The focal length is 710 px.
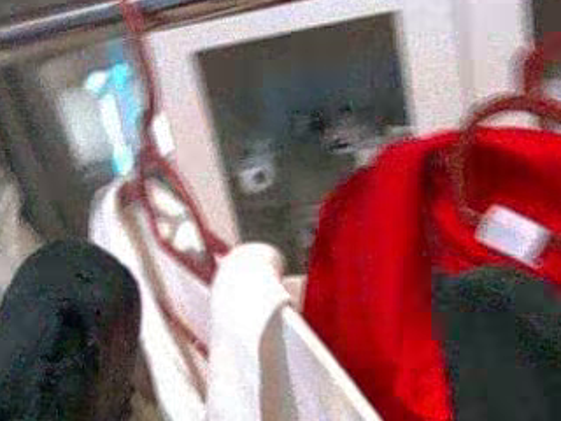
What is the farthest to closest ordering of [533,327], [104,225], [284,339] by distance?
[104,225]
[284,339]
[533,327]

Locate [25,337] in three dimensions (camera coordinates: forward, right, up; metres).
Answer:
(0.072, -0.027, -0.013)

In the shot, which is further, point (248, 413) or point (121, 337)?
point (248, 413)

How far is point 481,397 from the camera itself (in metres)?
0.092

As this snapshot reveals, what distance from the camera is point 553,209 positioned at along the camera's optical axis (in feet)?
0.911

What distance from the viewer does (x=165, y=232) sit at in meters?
0.361

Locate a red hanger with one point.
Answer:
[144,141]

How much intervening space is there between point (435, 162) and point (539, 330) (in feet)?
0.776

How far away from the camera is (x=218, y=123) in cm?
87.8

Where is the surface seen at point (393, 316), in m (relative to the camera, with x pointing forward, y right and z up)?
(0.328, 0.051, -0.049)

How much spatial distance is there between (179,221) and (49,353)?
11.54 inches

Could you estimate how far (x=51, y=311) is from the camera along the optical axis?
0.075 meters

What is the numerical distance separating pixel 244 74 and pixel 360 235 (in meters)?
0.550

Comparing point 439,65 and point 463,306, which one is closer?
point 463,306

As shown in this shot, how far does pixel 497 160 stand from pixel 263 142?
655 millimetres

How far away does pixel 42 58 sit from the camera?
28.5 cm

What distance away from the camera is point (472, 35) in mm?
745

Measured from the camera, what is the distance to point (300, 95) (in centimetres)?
91.6
